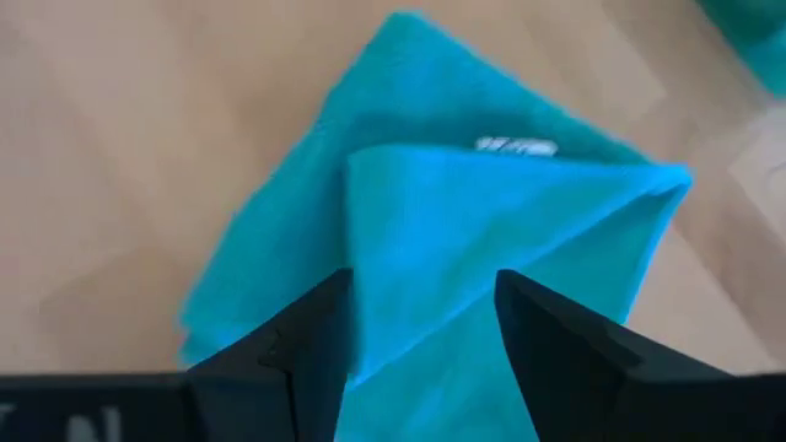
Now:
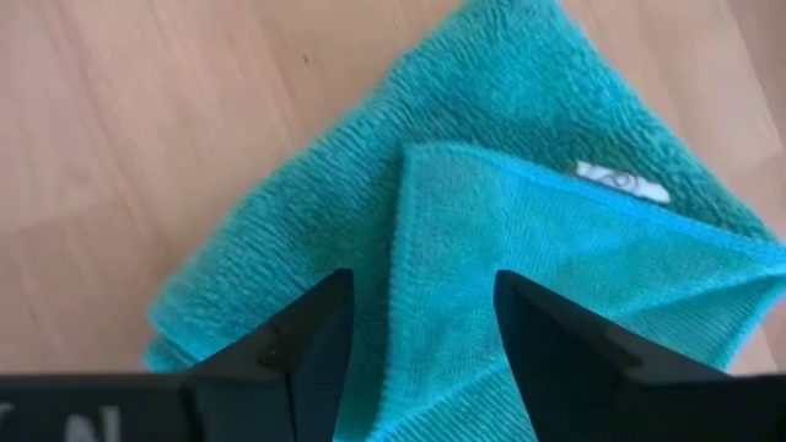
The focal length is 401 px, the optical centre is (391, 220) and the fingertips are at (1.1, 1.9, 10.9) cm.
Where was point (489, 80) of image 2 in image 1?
[400, 94]
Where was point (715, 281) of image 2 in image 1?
[613, 205]
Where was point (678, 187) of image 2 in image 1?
[564, 140]
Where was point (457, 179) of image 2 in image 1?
[386, 173]
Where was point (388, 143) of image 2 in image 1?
[333, 157]
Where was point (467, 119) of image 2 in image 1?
[388, 127]
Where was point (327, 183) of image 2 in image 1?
[291, 200]
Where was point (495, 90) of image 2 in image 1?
[406, 100]
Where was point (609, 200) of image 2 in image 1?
[509, 162]
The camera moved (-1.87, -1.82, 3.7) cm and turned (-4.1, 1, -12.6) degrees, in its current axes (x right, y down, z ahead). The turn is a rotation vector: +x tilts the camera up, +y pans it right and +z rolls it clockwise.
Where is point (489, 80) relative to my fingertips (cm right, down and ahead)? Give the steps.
Match in image 1: (400, 94)
Lens distortion: small
Corrected for the turn = (400, 94) rotated by (4.1, -1, 12.6) degrees = (424, 66)
Disparity in x = 424 - 489 = -65 px
Pixels from centre = 424 - 391 = 33 px
Depth = (focal length * move right - pixels from centre * move ahead) / disparity = (401 * (-1.87) - 33 * 3.7) / (-65) = (-749.87 - 122.1) / (-65) = -871.97 / (-65) = 13.4 cm
Right of the camera = (x - centre x) * depth / focal length = (489 - 391) * 13.4 / 401 = 3.3 cm
Down from the camera = (y - centre y) * depth / focal length = (80 - 220) * 13.4 / 401 = -4.7 cm
From the fingertips = (right, down, depth) - fingertips = (3.3, -4.7, 13.4) - (1.1, 1.9, 10.9) = (2.2, -6.6, 2.5) cm
Is that point where the fingertips would close? no
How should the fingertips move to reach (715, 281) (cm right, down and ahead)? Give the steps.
Match in image 1: (613, 205)
Lens distortion: small
Corrected for the turn = (613, 205) rotated by (4.1, -1, 12.6) degrees = (605, 224)
Disparity in x = 605 - 715 = -110 px
Pixels from centre = 605 - 391 = 214 px
Depth = (focal length * move right - pixels from centre * move ahead) / disparity = (401 * (-1.87) - 214 * 3.7) / (-110) = (-749.87 - 791.8) / (-110) = -1541.67 / (-110) = 14.0 cm
Right of the camera: about 11.5 cm
Down from the camera: about 2.2 cm
From the fingertips = (right, down, depth) - fingertips = (11.5, 2.2, 14.0) - (1.1, 1.9, 10.9) = (10.4, 0.3, 3.1) cm
Is that point where the fingertips would close? no
